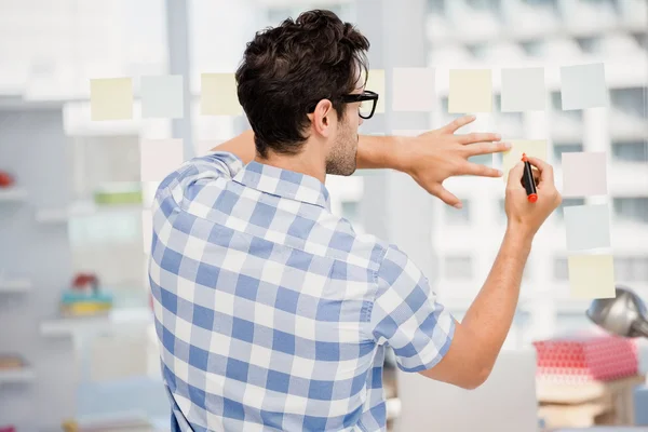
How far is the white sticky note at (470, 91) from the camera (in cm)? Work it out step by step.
Edge pixels: (469, 69), (469, 114)
Physical span ≈ 8.0 cm
Span in pixels = 114 - 69 = 45 px
Focal length ≈ 1500 px
Distance = focal length × physical span / span in pixels = 1500 × 8.0 / 45 = 266.7 cm
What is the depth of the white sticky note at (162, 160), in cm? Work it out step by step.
Edge pixels: (160, 138), (160, 181)
Physical span ≈ 7.6 cm
Span in pixels = 181 - 138 = 43 px
Distance = focal length × physical span / span in pixels = 1500 × 7.6 / 43 = 265.1 cm
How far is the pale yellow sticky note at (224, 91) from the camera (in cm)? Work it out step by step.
Edge pixels: (221, 73), (221, 115)
Physical span ≈ 7.7 cm
Span in pixels = 115 - 73 = 42 px
Distance = focal length × physical span / span in pixels = 1500 × 7.7 / 42 = 275.0 cm
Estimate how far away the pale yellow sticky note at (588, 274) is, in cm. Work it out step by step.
Edge pixels: (568, 276), (614, 276)
Physical span ≈ 7.9 cm
Span in pixels = 614 - 568 = 46 px
Distance = focal length × physical span / span in pixels = 1500 × 7.9 / 46 = 257.6 cm
